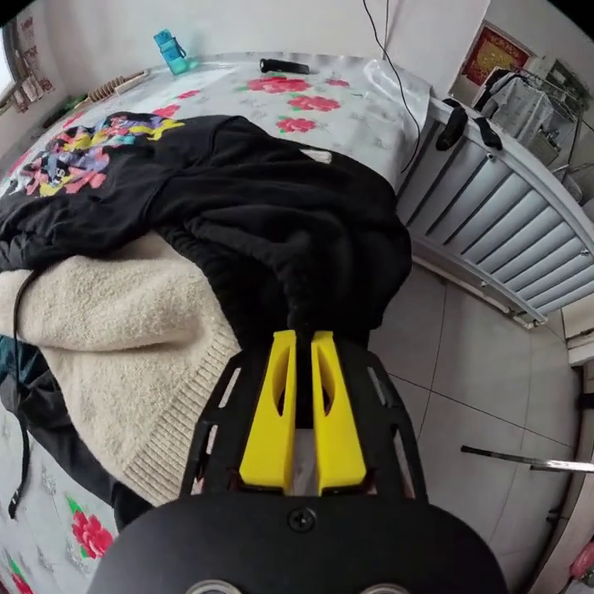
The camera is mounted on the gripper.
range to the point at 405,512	3.6 cm
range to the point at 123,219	20.3 cm
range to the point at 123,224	20.0 cm
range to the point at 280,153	24.5 cm
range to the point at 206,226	19.3 cm
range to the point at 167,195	20.8 cm
